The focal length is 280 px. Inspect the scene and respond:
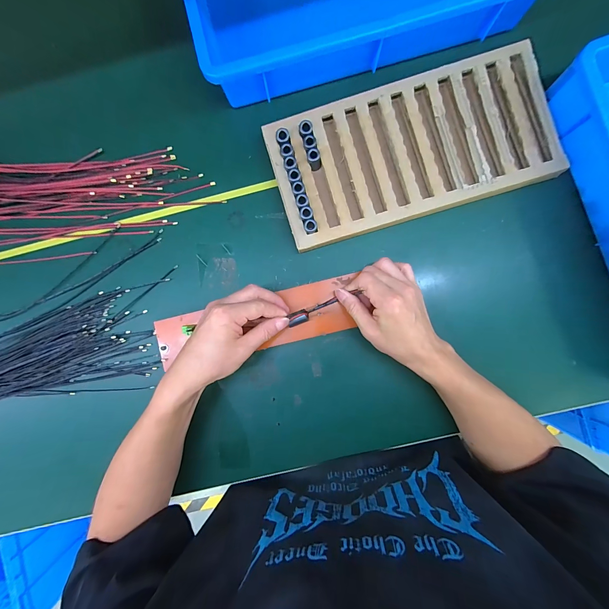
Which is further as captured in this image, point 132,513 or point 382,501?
point 132,513

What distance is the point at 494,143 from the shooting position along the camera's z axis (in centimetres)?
36.6

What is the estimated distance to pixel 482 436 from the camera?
0.325m

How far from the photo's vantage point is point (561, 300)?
380 mm

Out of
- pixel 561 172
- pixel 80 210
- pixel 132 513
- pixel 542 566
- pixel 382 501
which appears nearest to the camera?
pixel 542 566

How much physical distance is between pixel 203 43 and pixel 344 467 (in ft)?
1.795

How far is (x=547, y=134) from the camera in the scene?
35.9cm

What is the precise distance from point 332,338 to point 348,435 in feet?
0.464

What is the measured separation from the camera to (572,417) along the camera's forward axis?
2.811 feet

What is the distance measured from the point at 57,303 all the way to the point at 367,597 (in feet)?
1.624

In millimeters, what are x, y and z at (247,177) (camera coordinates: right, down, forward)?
(-82, -184, 411)

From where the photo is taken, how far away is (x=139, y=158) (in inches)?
16.22

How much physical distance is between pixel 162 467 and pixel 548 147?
61.4 cm

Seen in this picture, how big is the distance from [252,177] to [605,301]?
0.505 metres

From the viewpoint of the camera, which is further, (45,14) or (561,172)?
(45,14)

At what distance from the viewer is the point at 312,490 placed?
0.337 meters

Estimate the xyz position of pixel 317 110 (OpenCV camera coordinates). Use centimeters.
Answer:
(1.7, -25.5, 37.4)

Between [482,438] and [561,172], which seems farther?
[561,172]

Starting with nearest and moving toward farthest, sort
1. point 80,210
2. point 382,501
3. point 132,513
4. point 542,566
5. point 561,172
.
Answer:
point 542,566 < point 382,501 < point 132,513 < point 561,172 < point 80,210

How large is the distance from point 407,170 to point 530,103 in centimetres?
17.4

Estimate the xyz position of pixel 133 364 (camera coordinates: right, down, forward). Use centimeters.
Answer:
(-24.1, 8.5, 39.9)

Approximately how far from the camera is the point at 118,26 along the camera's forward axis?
42.9cm

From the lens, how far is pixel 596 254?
0.368 m
